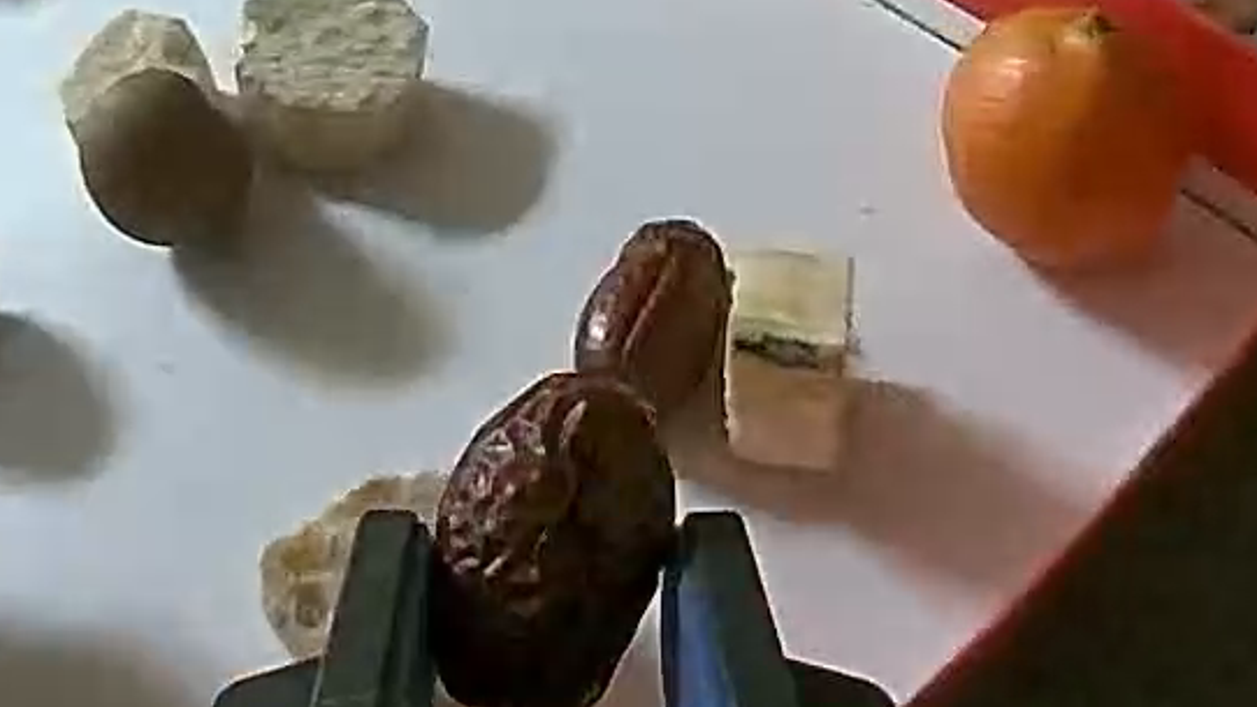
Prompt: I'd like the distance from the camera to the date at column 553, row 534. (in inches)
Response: 4 in.

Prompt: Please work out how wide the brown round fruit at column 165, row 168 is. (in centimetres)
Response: 2 cm.

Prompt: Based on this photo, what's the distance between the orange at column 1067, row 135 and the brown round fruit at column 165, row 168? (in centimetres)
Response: 12 cm.

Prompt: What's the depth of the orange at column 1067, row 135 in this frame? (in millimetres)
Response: 169 mm.

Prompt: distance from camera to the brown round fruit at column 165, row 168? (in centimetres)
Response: 19 cm.

